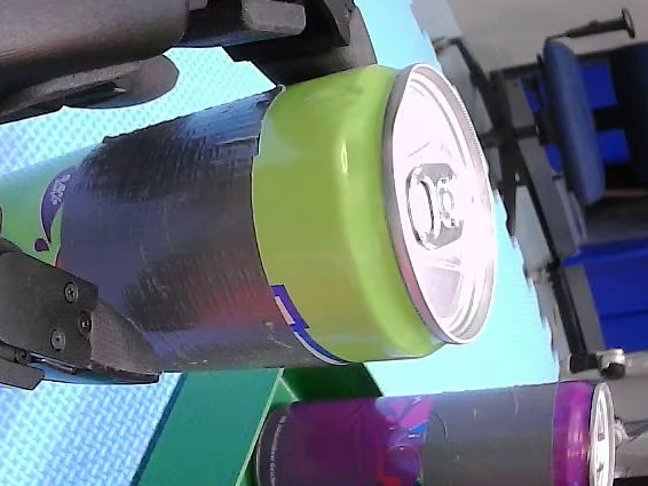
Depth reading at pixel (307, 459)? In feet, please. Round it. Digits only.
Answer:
1
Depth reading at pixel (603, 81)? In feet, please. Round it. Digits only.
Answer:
8
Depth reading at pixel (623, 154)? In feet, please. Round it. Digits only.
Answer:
10
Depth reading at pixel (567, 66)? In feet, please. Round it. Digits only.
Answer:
7
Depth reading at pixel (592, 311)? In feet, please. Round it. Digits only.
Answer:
11
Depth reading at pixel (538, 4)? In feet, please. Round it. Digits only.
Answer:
8
